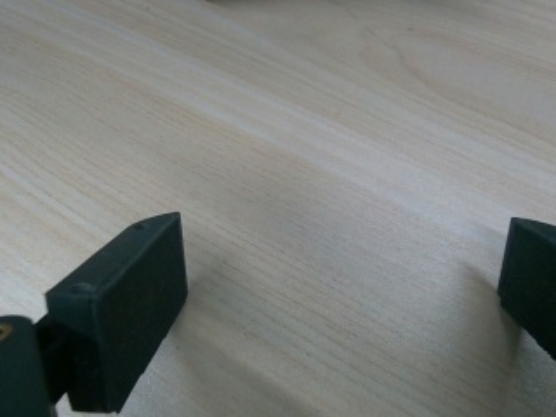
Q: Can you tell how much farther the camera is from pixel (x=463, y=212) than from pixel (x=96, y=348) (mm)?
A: 56
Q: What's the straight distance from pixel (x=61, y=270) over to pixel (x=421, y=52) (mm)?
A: 153
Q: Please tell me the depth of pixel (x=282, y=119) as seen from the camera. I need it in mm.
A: 139
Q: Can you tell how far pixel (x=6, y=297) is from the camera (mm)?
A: 111
